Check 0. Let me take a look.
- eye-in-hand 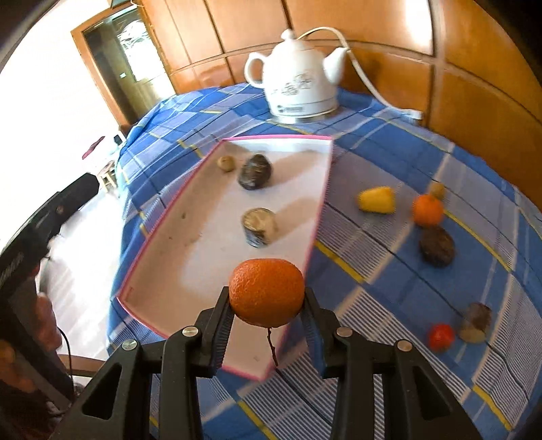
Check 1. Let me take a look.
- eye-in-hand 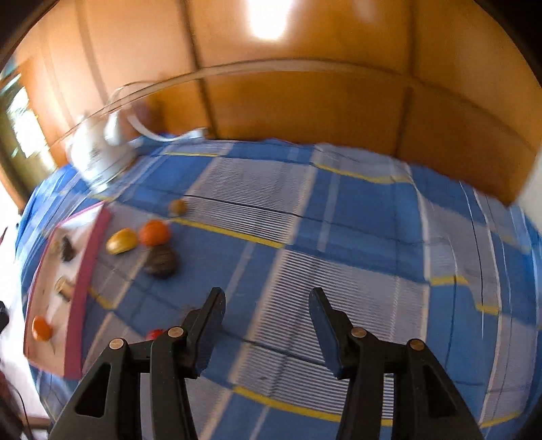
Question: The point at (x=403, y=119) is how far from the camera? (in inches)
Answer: I'd estimate 10.3 inches.

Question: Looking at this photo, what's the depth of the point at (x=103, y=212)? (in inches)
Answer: That's 10.8 inches.

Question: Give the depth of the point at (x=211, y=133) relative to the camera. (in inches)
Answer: Roughly 16.8 inches.

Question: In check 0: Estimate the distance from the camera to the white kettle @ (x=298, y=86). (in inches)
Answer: 11.7 inches.

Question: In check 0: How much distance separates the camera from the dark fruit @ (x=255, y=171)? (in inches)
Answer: Roughly 9.8 inches from the viewpoint.

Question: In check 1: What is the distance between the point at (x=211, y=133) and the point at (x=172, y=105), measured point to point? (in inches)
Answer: Estimated: 5.0 inches.

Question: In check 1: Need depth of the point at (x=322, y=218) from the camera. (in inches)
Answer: 9.8 inches, roughly.

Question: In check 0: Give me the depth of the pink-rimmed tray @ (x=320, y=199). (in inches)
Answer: Roughly 7.8 inches from the viewpoint.

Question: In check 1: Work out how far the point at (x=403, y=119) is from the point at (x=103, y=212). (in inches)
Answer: approx 21.5 inches

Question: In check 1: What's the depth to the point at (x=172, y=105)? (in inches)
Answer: That's 15.0 inches.

